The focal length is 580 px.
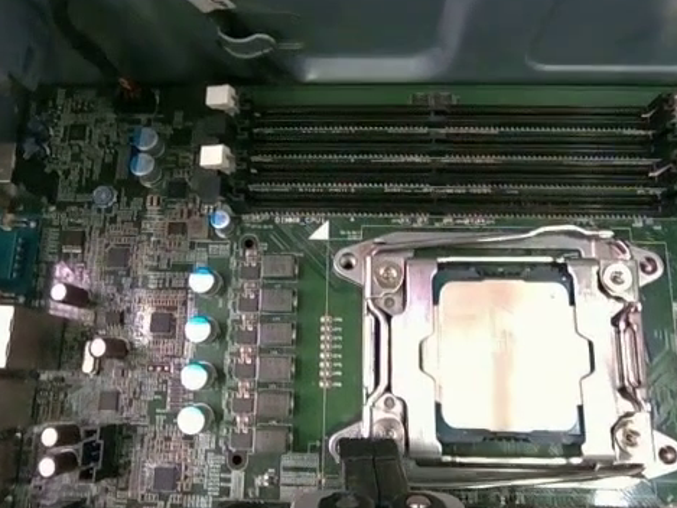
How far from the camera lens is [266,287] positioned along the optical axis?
0.593ft

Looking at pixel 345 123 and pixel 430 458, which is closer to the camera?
pixel 430 458

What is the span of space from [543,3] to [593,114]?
48mm

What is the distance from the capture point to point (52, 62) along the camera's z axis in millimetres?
182

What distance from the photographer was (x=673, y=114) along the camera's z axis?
0.18 m

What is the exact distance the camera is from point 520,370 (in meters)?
0.17

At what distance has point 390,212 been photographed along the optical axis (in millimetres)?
184

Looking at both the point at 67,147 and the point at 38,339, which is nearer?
the point at 38,339

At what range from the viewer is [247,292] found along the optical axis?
18.1 cm

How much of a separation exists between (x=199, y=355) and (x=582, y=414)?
11.4 cm

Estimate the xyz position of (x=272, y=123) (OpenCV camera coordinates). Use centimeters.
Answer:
(-2.2, -4.3, 18.9)

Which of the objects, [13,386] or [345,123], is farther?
[345,123]

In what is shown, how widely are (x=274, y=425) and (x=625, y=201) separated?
12.9 cm

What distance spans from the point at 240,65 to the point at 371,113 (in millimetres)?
47

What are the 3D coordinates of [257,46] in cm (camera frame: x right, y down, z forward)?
(-2.5, -6.5, 17.8)

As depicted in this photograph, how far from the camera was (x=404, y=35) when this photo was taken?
176mm

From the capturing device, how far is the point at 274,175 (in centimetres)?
18.6

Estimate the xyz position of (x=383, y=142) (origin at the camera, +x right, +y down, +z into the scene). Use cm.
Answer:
(1.5, -3.7, 18.8)

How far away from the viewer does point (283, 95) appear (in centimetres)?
19.5

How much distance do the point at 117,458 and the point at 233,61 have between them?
12.9cm

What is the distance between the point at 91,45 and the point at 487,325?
0.14 meters
